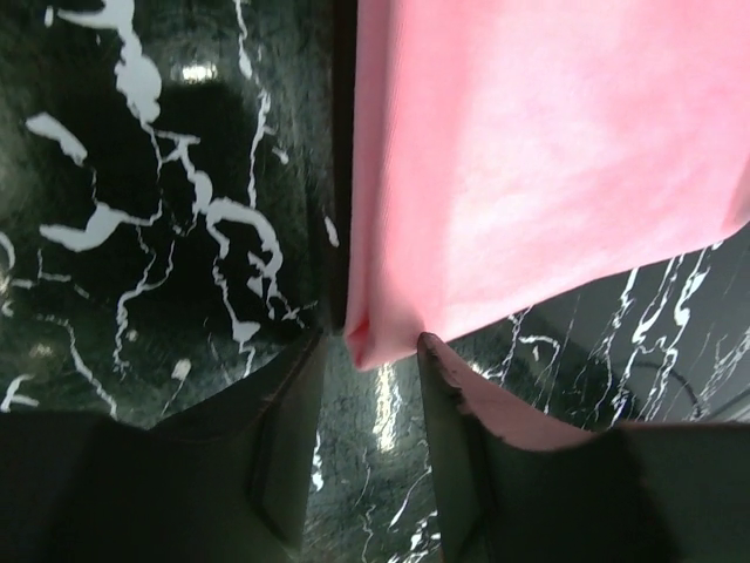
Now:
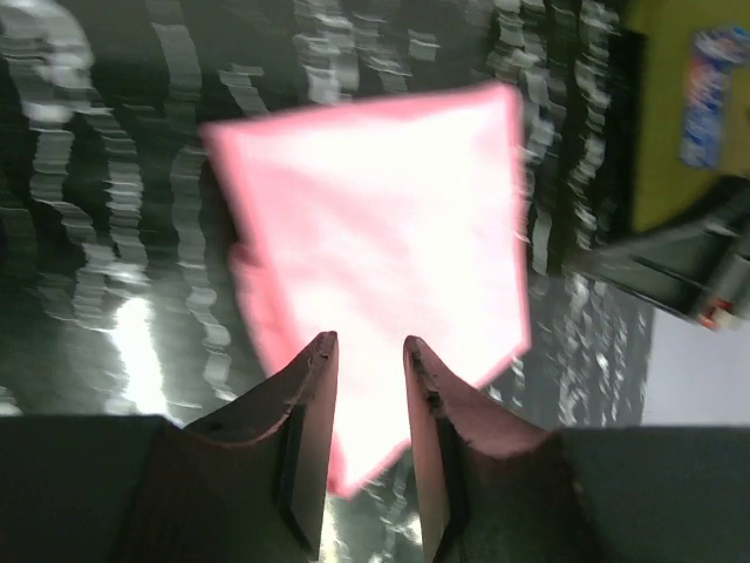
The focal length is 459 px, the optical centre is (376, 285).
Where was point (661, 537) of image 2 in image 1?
on the gripper
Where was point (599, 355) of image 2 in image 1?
out of view
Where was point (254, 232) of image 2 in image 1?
out of view
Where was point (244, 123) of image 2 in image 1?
out of view
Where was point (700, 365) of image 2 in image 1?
out of view
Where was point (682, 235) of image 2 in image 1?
out of view
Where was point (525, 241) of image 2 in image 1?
out of view
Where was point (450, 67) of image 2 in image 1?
out of view
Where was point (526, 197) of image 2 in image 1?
out of view
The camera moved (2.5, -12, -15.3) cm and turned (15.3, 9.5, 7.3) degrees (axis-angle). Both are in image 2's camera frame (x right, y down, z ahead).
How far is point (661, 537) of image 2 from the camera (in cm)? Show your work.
Match in image 1: it moves with the camera, so can't triangulate
Depth by eye ≈ 3.0 cm
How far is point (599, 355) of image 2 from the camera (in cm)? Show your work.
Match in image 1: out of view, so can't triangulate
Depth by eye ≈ 57.4 cm
